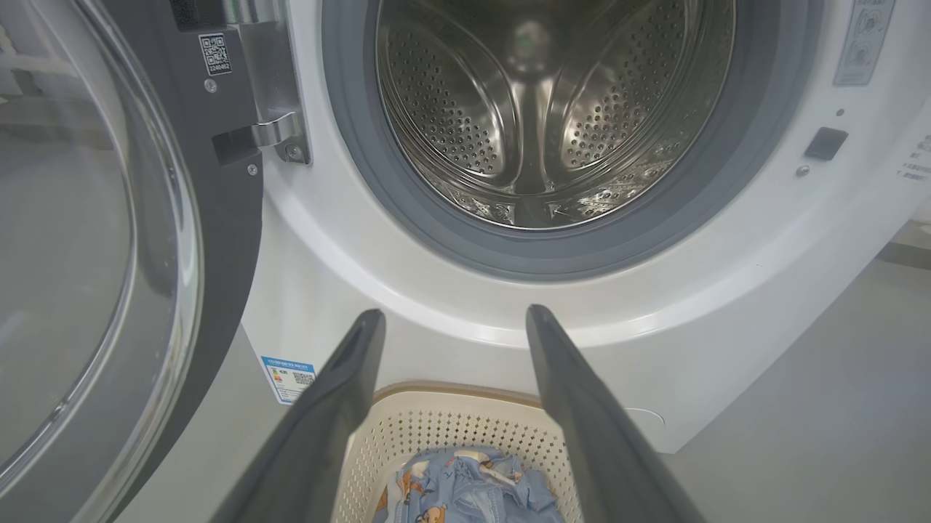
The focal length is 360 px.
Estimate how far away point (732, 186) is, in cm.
26.5
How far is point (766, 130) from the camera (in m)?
0.237
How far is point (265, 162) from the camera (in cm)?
27.2
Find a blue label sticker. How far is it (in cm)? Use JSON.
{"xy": [292, 375], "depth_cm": 44.3}
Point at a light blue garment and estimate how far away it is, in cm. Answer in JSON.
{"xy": [460, 485], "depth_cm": 38.3}
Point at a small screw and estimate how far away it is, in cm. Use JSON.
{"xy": [292, 149], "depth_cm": 27.2}
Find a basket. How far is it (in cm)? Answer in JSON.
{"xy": [425, 418], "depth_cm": 44.1}
